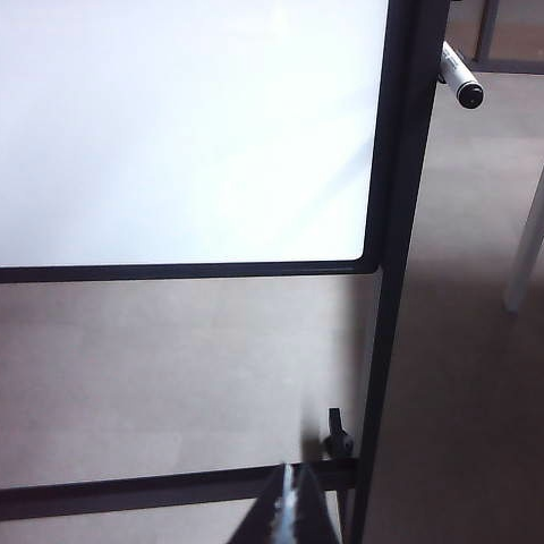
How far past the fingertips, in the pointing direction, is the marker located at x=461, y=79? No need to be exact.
11 in
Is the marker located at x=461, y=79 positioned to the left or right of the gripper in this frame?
Right
